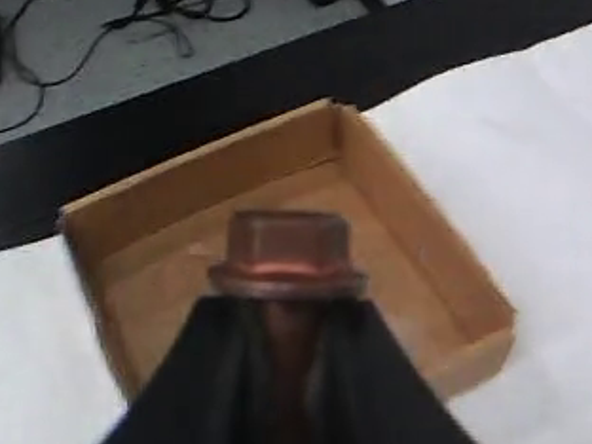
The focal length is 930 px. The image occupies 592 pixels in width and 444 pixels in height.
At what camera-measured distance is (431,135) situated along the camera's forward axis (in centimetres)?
51.7

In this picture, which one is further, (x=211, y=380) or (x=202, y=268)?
(x=202, y=268)

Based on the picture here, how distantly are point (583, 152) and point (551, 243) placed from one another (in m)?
0.064

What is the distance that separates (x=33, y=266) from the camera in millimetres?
471

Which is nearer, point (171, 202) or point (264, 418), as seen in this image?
point (264, 418)

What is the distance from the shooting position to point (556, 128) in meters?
0.517

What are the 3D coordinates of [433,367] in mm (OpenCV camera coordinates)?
(58, 60, 408)

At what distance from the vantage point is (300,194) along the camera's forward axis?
0.492 m

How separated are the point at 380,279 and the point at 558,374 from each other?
89 millimetres

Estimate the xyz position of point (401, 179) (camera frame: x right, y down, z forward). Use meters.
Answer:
(0.053, -0.022, 0.476)

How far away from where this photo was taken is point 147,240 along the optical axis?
47.8cm

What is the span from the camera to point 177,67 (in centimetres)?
156.2

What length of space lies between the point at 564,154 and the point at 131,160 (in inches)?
9.20

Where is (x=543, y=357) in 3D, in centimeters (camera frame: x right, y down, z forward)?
(11.1, 6.0, 43.9)

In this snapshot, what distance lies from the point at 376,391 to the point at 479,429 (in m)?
0.342

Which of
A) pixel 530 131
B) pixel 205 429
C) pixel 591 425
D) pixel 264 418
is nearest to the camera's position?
pixel 205 429

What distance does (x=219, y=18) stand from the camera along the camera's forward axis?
1.627 metres

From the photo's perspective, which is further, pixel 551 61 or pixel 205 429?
pixel 551 61

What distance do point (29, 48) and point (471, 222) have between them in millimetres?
1283

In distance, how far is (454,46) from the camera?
1.824 ft

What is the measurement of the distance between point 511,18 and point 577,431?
26.0 centimetres

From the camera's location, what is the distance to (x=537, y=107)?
52.6 cm

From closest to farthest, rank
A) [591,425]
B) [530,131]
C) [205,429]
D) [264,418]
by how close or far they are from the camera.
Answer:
[205,429], [264,418], [591,425], [530,131]
